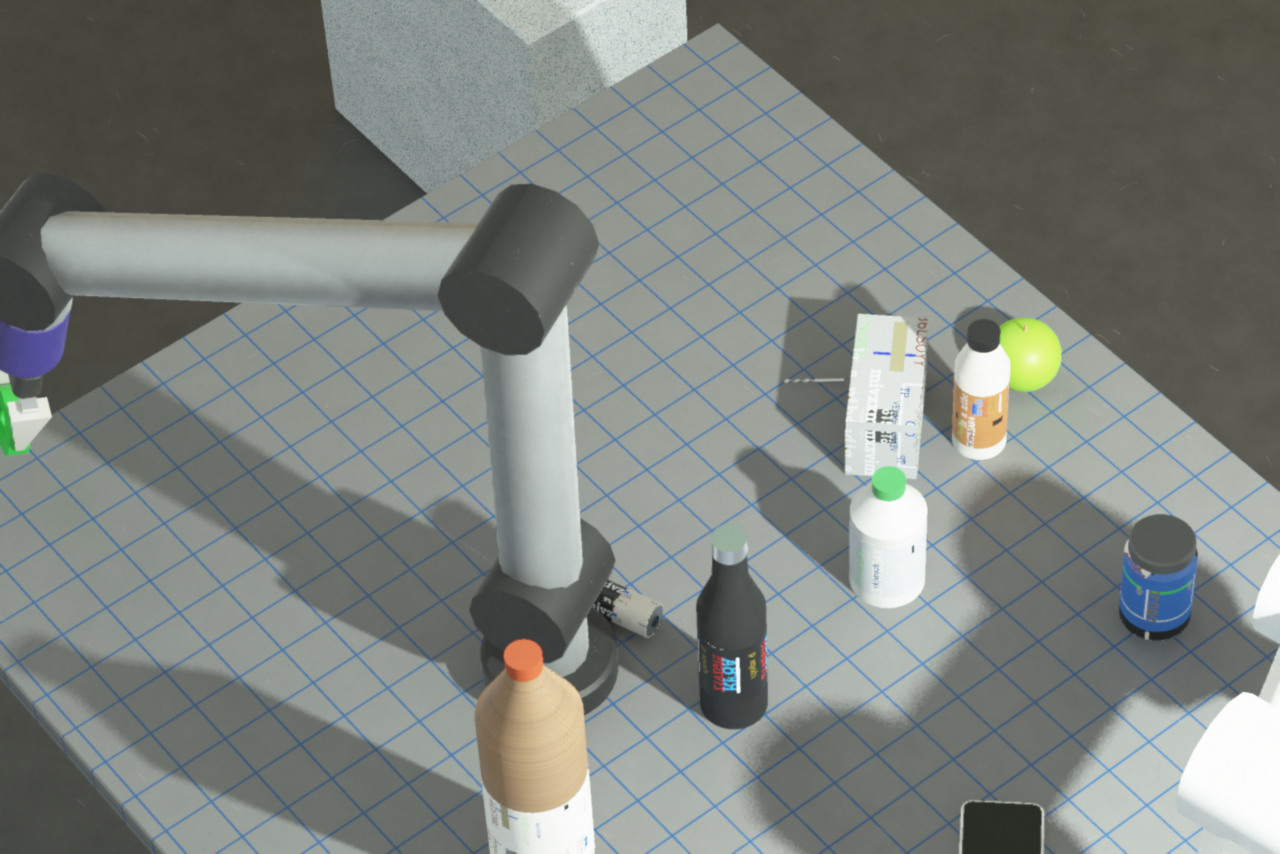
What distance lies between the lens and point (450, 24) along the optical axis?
4.604m

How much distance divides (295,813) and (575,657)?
0.277 metres

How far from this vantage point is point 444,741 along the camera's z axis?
11.066 ft

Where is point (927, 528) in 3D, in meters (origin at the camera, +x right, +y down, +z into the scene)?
(0.261, 0.092, 3.507)

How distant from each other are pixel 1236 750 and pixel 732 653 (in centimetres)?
56.8

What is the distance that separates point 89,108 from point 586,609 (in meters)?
1.970

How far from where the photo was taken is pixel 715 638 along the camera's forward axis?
3.275 metres

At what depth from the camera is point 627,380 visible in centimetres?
363.5

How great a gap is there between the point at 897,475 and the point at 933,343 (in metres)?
0.313

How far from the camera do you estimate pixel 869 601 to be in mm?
3450

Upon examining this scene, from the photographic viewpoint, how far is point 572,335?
367.4cm

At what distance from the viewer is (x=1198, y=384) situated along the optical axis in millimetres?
4687

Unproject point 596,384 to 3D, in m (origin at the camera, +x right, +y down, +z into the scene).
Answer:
(-0.041, -0.040, 3.633)

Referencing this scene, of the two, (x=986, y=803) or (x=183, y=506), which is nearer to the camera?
(x=986, y=803)

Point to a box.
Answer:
(886,394)

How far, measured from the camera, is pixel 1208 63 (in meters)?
5.041

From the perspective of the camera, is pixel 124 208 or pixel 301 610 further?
pixel 124 208

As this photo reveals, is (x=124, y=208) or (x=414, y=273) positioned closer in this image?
(x=414, y=273)
